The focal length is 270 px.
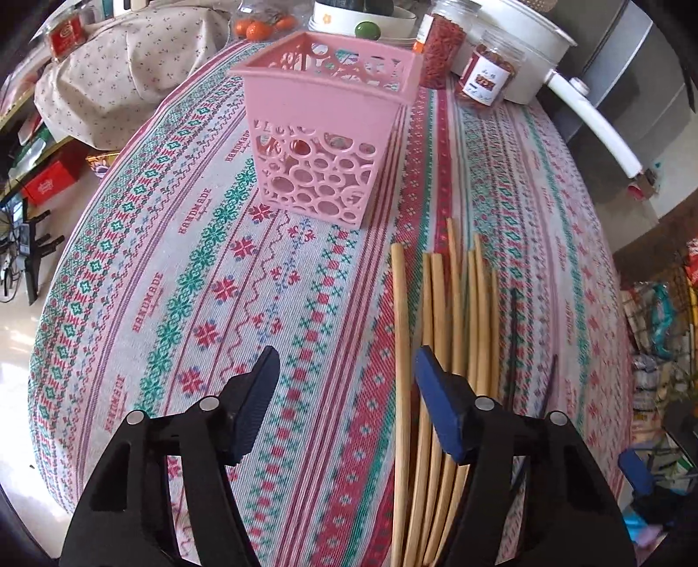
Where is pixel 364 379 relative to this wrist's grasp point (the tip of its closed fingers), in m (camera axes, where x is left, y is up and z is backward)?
(-0.008, -0.016, -0.008)

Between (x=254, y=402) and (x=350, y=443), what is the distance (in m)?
0.069

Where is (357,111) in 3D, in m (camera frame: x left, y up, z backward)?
(-0.003, 0.069, -0.091)

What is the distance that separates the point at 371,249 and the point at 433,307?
2.06 inches

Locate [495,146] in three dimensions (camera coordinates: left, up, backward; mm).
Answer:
(-168, 159, -245)

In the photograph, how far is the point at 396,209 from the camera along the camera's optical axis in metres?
0.183

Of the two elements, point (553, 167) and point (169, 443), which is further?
point (553, 167)

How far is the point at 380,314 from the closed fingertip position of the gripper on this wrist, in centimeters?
3.5

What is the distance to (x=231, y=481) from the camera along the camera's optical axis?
0.346 ft

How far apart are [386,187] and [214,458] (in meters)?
0.191

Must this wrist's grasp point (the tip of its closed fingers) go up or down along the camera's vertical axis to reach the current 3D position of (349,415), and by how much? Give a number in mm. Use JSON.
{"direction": "down", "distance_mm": 34}

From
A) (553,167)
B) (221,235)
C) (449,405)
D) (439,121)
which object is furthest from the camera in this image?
(553,167)

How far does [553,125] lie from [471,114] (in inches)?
9.73

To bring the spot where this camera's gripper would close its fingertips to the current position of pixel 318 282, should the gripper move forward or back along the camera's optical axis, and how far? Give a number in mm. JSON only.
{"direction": "forward", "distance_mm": 25}

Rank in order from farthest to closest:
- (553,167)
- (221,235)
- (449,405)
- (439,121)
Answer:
(553,167) > (439,121) > (221,235) > (449,405)

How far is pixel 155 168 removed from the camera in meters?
0.168

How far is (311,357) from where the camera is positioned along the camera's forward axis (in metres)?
0.139

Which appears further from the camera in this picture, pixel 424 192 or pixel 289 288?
pixel 424 192

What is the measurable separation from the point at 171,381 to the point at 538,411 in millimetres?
239

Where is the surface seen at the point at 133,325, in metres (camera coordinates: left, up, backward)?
(0.133, -0.025, -0.125)

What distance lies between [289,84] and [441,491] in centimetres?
21.1

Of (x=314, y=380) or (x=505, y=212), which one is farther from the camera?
(x=505, y=212)

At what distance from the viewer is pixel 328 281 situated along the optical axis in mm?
156

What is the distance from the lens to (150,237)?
148 mm

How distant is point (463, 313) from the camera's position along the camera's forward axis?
0.161m

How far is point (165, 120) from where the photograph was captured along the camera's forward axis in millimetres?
189

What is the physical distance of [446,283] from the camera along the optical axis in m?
0.167
